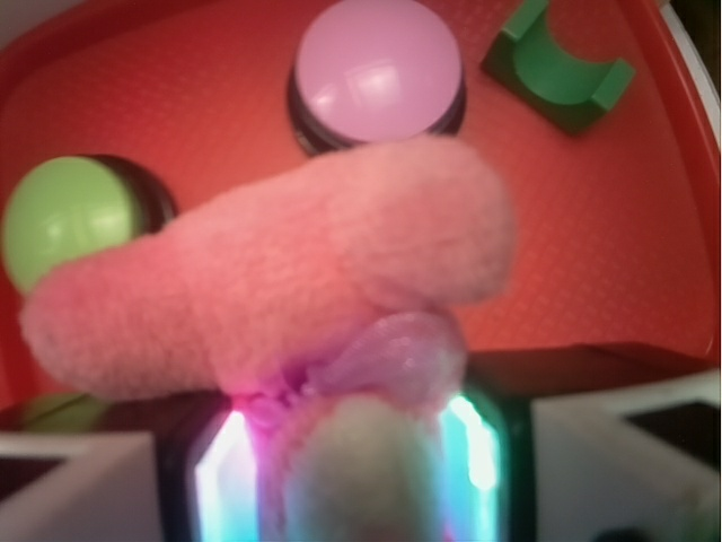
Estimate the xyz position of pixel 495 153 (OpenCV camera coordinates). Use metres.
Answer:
(0.078, -0.063, 0.186)

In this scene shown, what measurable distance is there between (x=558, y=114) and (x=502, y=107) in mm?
27

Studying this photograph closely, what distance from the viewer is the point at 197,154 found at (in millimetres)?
195

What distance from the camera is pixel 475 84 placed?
0.187 metres

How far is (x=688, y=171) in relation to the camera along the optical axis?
0.180 metres

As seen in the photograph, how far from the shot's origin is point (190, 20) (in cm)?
19.7

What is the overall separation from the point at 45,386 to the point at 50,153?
0.134 m

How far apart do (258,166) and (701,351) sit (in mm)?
254

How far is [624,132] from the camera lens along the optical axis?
0.184 m

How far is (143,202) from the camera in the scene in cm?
17.9

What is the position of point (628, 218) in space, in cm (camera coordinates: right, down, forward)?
(14.7, -3.0, 18.2)

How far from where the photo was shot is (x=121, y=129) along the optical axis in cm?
19.7

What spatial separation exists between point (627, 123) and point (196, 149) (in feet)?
0.752

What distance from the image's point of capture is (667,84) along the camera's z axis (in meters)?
0.178

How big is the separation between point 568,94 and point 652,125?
6.1cm

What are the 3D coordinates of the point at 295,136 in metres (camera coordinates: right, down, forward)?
(-0.024, -0.069, 0.182)

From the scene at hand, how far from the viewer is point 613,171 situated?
18.3 centimetres

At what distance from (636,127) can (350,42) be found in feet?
0.515
